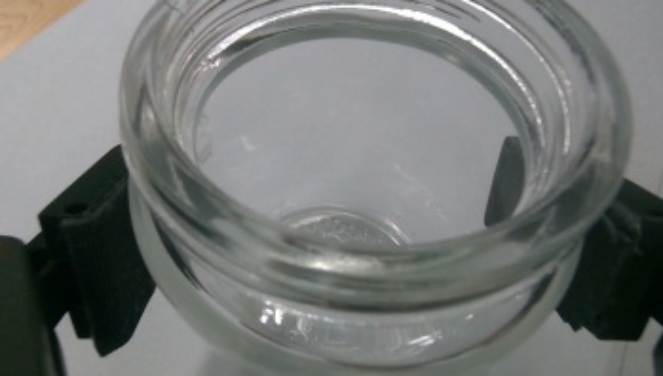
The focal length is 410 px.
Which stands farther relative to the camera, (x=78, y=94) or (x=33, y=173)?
(x=78, y=94)

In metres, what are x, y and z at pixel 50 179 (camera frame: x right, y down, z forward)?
(-0.119, -0.004, 0.168)

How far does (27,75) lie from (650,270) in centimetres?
25.2

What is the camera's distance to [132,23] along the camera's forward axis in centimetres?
22.0

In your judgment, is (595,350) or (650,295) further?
(595,350)

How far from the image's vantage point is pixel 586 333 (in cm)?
14.3

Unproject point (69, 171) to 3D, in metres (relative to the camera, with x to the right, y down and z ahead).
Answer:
(-0.112, -0.007, 0.171)

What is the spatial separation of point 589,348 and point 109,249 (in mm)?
150

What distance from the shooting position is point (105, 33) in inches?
8.47

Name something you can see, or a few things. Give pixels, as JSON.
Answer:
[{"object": "jar", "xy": [375, 285]}]

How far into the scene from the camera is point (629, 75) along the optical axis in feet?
0.681

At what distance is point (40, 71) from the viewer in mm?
200

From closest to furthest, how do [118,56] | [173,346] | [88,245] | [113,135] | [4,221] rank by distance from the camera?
1. [88,245]
2. [173,346]
3. [4,221]
4. [113,135]
5. [118,56]

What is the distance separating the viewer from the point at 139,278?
0.271ft

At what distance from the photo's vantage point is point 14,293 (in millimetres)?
58

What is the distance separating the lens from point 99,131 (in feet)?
0.596
